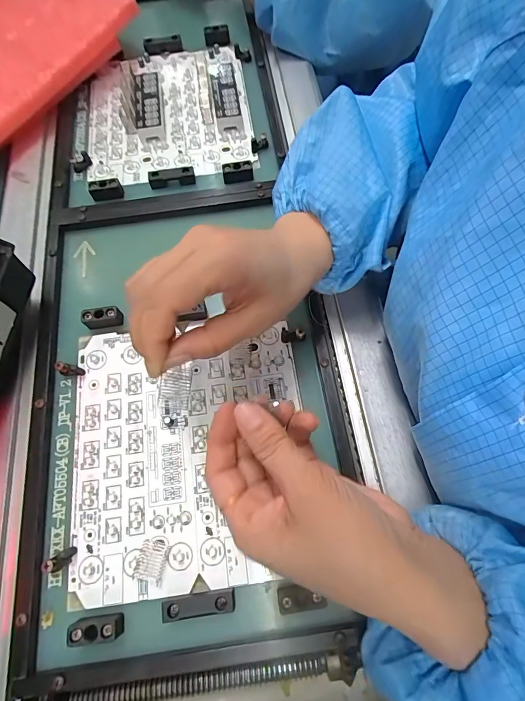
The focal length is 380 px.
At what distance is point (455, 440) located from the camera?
0.191 m

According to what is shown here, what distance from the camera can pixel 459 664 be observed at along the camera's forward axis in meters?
0.167

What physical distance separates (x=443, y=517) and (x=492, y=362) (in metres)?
0.096

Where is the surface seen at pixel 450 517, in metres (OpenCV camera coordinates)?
(0.104, 0.092, 0.207)

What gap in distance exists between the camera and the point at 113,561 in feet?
0.843

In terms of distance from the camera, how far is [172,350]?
20.9 cm

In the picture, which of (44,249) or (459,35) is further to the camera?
(44,249)

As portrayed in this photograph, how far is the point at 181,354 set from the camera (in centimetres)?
21.1

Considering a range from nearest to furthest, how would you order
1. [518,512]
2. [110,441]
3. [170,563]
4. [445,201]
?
[518,512] < [445,201] < [170,563] < [110,441]

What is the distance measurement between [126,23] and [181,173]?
0.219m

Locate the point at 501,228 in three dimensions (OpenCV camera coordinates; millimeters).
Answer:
(104, -53, 164)

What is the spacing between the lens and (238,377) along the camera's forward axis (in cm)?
30.2

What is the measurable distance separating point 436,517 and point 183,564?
0.543ft

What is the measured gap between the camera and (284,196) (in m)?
0.275

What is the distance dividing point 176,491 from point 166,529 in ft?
0.083

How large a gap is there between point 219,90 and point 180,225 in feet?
0.559

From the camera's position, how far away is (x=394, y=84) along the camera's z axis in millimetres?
303

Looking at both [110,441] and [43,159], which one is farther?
[43,159]

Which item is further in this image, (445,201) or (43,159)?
(43,159)

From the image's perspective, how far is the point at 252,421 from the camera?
0.654ft

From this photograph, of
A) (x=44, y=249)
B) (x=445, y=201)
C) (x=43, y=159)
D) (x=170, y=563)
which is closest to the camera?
(x=445, y=201)

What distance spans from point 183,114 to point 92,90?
12.6 cm

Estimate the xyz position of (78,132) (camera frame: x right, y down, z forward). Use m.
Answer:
(-0.202, -0.239, 0.413)
